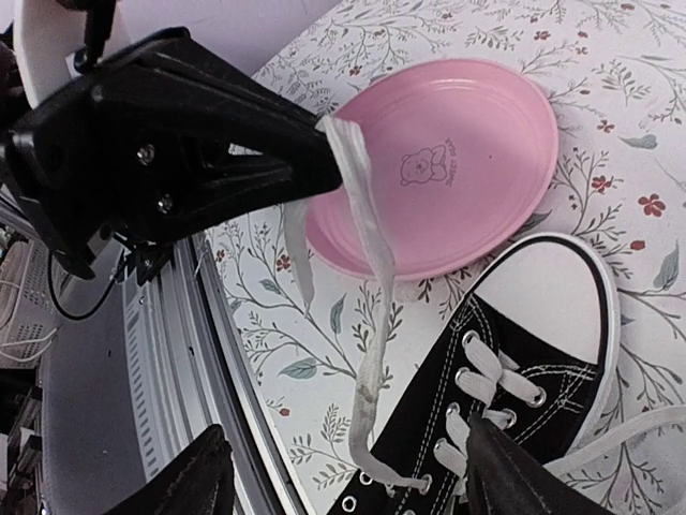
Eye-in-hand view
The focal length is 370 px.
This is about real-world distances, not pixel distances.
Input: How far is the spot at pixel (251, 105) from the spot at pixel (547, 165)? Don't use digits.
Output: seventeen centimetres
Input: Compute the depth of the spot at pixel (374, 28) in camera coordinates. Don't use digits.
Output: forty-one centimetres
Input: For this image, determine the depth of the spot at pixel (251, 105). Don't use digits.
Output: ten centimetres
